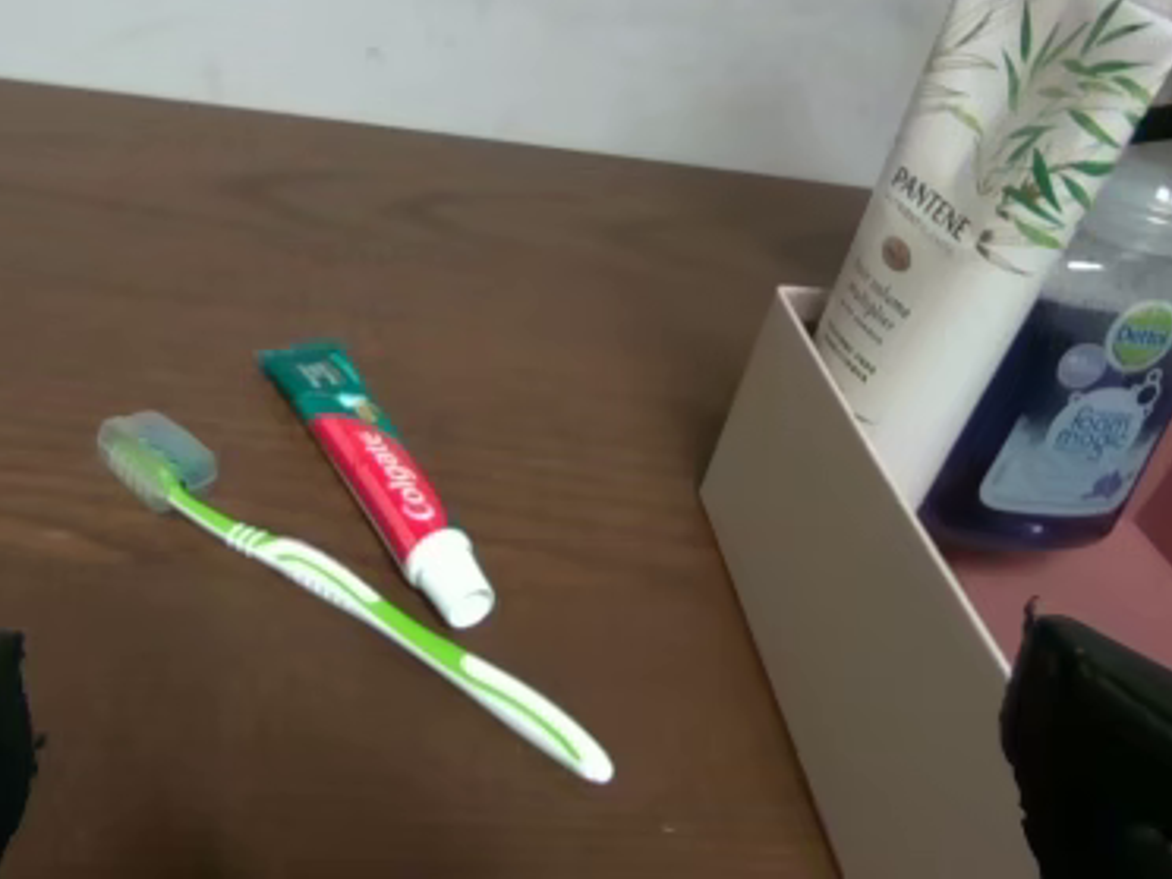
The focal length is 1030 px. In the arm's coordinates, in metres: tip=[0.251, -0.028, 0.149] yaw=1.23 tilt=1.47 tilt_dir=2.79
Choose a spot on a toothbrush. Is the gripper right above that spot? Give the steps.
Toothbrush: at (159, 458)
Spot straight below the gripper: below the image
Offset right in the image ≈ -0.079 m
Offset up in the image ≈ 0.187 m
Image right, in the arm's axes = (cos(yaw), sin(yaw)) = (cos(1.23), sin(1.23)) = (0.334, 0.942)
Image up, in the arm's axes = (-sin(yaw), cos(yaw)) = (-0.942, 0.334)
Move = offset right × image right + offset up × image up = -0.079 × (0.334, 0.942) + 0.187 × (-0.942, 0.334) = (-0.203, -0.012) m
Target = tip + move = (0.251, -0.028) + (-0.203, -0.012) = (0.048, -0.040) m
Length of the move = √((-0.203)² + (-0.012)²) = 0.203 m
Lined up (within 0.02 m)? 0.203 ≥ 0.02, so no
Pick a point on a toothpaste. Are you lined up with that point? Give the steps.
Toothpaste: at (313, 373)
Spot straight below the gripper: below the image
Offset right in the image ≈ -0.039 m
Offset up in the image ≈ 0.243 m
Image right, in the arm's axes = (cos(yaw), sin(yaw)) = (cos(1.23), sin(1.23)) = (0.334, 0.942)
Image up, in the arm's axes = (-sin(yaw), cos(yaw)) = (-0.942, 0.334)
Move = offset right × image right + offset up × image up = -0.039 × (0.334, 0.942) + 0.243 × (-0.942, 0.334) = (-0.242, 0.044) m
Target = tip + move = (0.251, -0.028) + (-0.242, 0.044) = (0.009, 0.016) m
Length of the move = √((-0.242)² + 0.044²) = 0.246 m
Lined up (within 0.02 m)? 0.246 ≥ 0.02, so no
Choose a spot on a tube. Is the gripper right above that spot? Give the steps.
Tube: at (1069, 29)
Spot straight below the gripper: below the image
Offset right in the image ≈ 0.127 m
Offset up in the image ≈ 0.174 m
Image right, in the arm's axes = (cos(yaw), sin(yaw)) = (cos(1.23), sin(1.23)) = (0.334, 0.942)
Image up, in the arm's axes = (-sin(yaw), cos(yaw)) = (-0.942, 0.334)
Move = offset right × image right + offset up × image up = 0.127 × (0.334, 0.942) + 0.174 × (-0.942, 0.334) = (-0.121, 0.178) m
Target = tip + move = (0.251, -0.028) + (-0.121, 0.178) = (0.130, 0.150) m
Length of the move = √((-0.121)² + 0.178²) = 0.215 m
Lined up (within 0.02 m)? 0.215 ≥ 0.02, so no
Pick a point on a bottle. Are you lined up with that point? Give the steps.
Bottle: at (1132, 310)
Spot straight below the gripper: below the image
Offset right in the image ≈ 0.191 m
Offset up in the image ≈ 0.185 m
Image right, in the arm's axes = (cos(yaw), sin(yaw)) = (cos(1.23), sin(1.23)) = (0.334, 0.942)
Image up, in the arm's axes = (-sin(yaw), cos(yaw)) = (-0.942, 0.334)
Move = offset right × image right + offset up × image up = 0.191 × (0.334, 0.942) + 0.185 × (-0.942, 0.334) = (-0.110, 0.242) m
Target = tip + move = (0.251, -0.028) + (-0.110, 0.242) = (0.141, 0.214) m
Length of the move = √((-0.110)² + 0.242²) = 0.266 m
Lined up (within 0.02 m)? 0.266 ≥ 0.02, so no
